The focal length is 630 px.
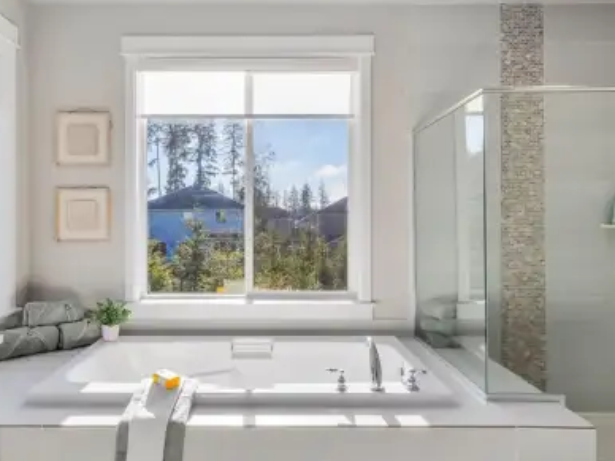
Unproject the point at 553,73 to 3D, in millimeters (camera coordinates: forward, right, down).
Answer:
(3900, 1457, -926)

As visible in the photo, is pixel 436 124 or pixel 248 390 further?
pixel 436 124

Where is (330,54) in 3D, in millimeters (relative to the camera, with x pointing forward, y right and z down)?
(3784, 129, -1031)

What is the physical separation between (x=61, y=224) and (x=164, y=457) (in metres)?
2.00

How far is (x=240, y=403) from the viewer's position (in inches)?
94.4

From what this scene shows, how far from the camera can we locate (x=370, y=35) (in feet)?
12.5

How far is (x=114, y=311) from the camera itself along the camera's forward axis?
11.5 feet

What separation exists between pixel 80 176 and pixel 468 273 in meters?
2.31

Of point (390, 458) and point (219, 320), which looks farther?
point (219, 320)

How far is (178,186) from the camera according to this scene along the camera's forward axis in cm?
386

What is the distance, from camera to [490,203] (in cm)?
330

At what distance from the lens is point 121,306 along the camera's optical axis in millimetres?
3593

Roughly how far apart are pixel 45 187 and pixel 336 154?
5.83ft

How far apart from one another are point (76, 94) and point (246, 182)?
1.14m

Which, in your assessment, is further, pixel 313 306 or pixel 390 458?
pixel 313 306

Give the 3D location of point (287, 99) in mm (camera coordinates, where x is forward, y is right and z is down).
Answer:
(3877, -126, -797)

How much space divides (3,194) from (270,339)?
170cm

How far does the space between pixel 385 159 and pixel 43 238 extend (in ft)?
6.92

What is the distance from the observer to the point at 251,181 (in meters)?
3.86

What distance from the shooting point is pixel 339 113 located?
3886mm

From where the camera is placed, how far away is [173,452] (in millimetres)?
2148
